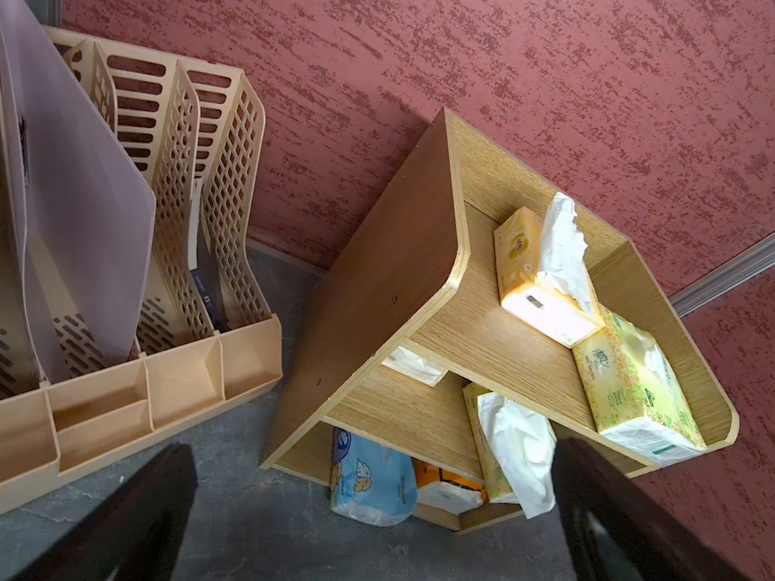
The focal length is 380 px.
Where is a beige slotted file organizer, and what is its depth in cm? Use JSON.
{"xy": [33, 434], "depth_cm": 35.3}
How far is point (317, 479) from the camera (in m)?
0.49
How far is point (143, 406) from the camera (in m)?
0.40
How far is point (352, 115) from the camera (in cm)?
56.4
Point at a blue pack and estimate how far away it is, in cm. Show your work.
Position in the image: (373, 476)
Edge pixels: (331, 475), (415, 480)
Size in pixels = sqrt((415 - 331)**2 + (480 - 475)**2) = 84 px
Actual size ~ 11.4 cm
Distance = focal length * actual size / size in pixels = 380 * 11.4 / 84 = 51.6 cm
